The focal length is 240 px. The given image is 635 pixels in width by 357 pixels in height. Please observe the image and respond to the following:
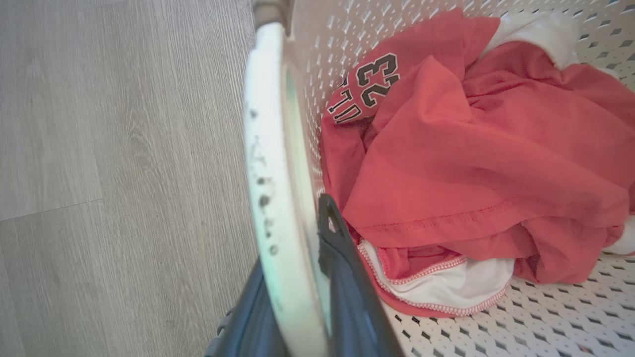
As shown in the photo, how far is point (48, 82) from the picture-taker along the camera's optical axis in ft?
1.224

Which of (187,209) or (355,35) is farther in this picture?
(187,209)

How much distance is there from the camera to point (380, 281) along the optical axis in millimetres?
153

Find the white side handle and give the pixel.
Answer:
(270, 163)

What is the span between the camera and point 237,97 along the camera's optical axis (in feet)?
1.250

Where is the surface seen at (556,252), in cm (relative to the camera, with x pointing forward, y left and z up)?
(14.9, -15.6, -5.5)

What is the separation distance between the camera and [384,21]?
0.155m

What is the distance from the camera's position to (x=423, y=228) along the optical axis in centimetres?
14.4

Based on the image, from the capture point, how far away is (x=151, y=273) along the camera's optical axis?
0.362 m

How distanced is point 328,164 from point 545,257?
155mm

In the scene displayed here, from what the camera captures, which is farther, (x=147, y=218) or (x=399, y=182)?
(x=147, y=218)

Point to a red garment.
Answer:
(472, 148)

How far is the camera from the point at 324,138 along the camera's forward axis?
0.168 metres

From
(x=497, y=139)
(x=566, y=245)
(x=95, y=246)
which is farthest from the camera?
(x=95, y=246)

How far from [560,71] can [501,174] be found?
0.366 feet

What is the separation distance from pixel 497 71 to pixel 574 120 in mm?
59

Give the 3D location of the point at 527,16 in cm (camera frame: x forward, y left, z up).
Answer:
(16.7, -15.4, 11.1)

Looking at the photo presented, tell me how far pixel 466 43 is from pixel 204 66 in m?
0.364

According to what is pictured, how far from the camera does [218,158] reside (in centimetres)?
37.3
